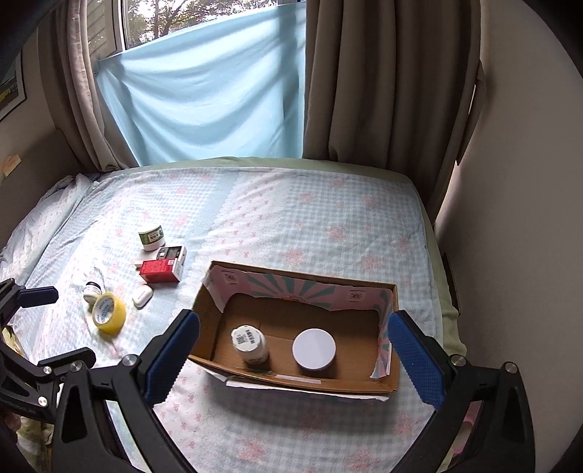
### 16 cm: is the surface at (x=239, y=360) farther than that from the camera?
Yes.

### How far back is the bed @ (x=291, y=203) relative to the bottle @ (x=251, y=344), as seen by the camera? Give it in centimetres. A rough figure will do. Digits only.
33

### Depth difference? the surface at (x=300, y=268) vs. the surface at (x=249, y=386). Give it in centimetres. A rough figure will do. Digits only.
22

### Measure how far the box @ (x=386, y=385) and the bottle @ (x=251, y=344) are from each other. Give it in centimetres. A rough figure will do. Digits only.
20

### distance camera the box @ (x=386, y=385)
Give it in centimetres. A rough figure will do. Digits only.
25

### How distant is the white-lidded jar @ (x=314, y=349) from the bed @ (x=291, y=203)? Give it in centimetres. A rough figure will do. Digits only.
40

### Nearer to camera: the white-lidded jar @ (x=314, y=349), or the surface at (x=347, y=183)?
white-lidded jar @ (x=314, y=349)

